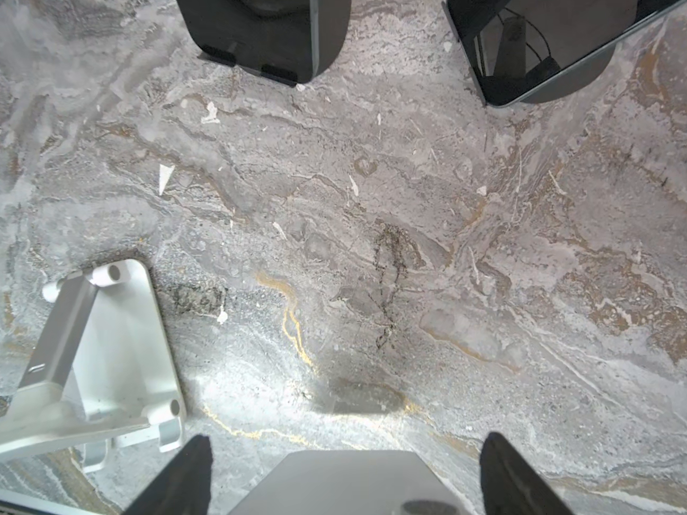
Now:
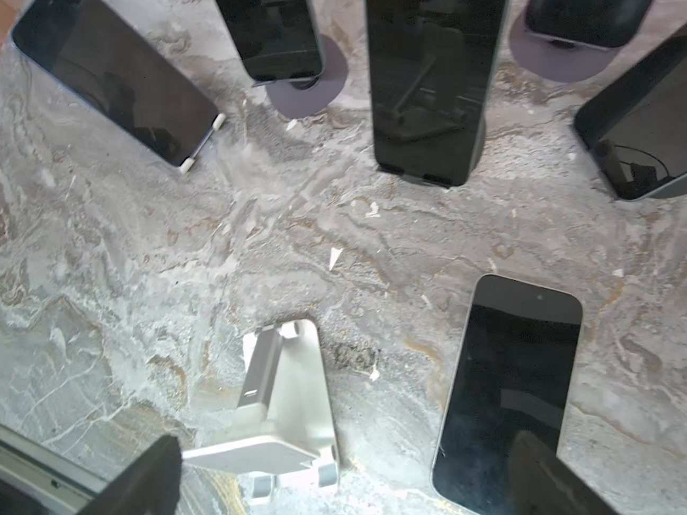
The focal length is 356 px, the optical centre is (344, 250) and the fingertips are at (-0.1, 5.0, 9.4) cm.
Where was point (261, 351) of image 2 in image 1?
[60, 309]
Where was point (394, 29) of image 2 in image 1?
out of view
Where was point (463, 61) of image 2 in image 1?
out of view
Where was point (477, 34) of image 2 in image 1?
out of view
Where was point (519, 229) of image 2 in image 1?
[384, 139]
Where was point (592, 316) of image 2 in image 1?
[452, 239]
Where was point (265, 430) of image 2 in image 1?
[45, 419]
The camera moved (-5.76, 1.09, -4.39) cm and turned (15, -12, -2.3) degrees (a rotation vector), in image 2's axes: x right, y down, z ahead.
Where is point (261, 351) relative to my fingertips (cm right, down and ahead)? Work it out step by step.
Match in image 1: (60, 309)
Lens distortion: small
Without the rotation = (60, 309) rotated by (-15, 12, 2.3) degrees = (148, 387)
Disparity in x = 148 − 261 = -113 px
Pixels from centre = 148 − 344 = -196 px
Depth = (focal length × move right − pixels from centre × move ahead) ÷ disparity = (356 × (-5.76) − (-196) × (-4.39)) ÷ (-113) = (-2050.56 − 860.44) ÷ (-113) = -2911 ÷ (-113) = 25.8 cm
Right of the camera ≈ -6.0 cm
Down from the camera ≈ 6.8 cm
Offset = (right, down, depth) − fingertips = (-6.0, 6.8, 25.8) − (-0.1, 5.0, 9.4) = (-5.9, 1.8, 16.4) cm
Between the fingers? no
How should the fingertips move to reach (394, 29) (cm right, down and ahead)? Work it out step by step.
Match in image 1: out of view, so can't triangulate
Depth ≈ 18.8 cm
Right of the camera ≈ 2.7 cm
Down from the camera ≈ -11.0 cm
Offset = (right, down, depth) − fingertips = (2.7, -11.0, 18.8) − (-0.1, 5.0, 9.4) = (2.8, -16.0, 9.4) cm
Between the fingers? no
